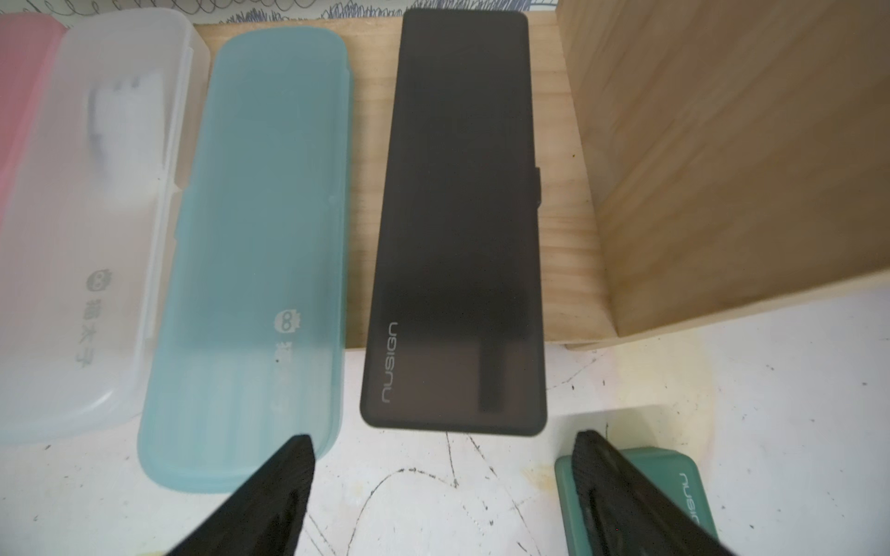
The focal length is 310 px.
Going 41 millimetres along the direction the fingers point: short of the slim black plastic pencil case @ (461,216) still? Answer yes or no. Answer: Yes
Looking at the gripper, is the light blue plastic pencil case @ (259,240) off to its left or its right? Answer: Left, no doubt.
What advance is still needed to bring the fingertips level with the light blue plastic pencil case @ (259,240)? Answer: The light blue plastic pencil case @ (259,240): 68 millimetres.
What would it take, sideways and vertically, for the arm to point at the slim black plastic pencil case @ (461,216)? Answer: Adjust 8 millimetres right and 48 millimetres up.
In this wrist-cam shot, should you move up or down to point straight at the light blue plastic pencil case @ (259,240)? Answer: Up, as the camera sees it.
